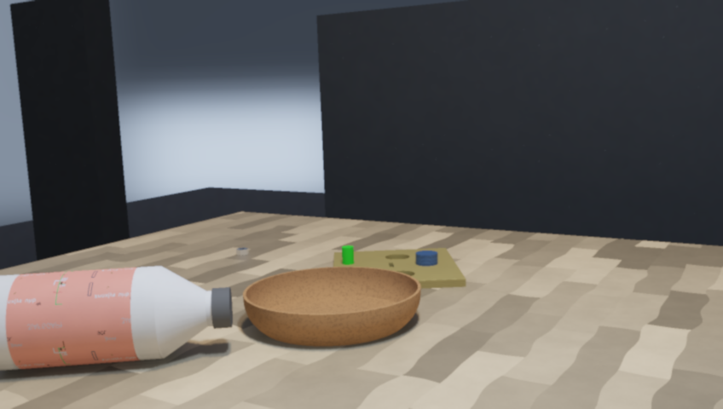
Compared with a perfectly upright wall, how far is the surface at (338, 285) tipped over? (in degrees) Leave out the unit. 26
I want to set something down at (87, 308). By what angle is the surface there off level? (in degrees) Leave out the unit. 63
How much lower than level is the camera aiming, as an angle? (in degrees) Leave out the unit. 9
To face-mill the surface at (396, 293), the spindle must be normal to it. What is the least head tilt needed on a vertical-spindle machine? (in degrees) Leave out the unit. 62
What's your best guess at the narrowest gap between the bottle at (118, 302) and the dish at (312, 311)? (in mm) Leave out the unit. 15
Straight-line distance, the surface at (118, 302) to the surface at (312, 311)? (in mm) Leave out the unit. 176
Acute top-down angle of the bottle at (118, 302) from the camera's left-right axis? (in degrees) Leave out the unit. 7
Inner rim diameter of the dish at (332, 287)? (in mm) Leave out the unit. 142
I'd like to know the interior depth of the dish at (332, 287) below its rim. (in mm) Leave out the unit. 24
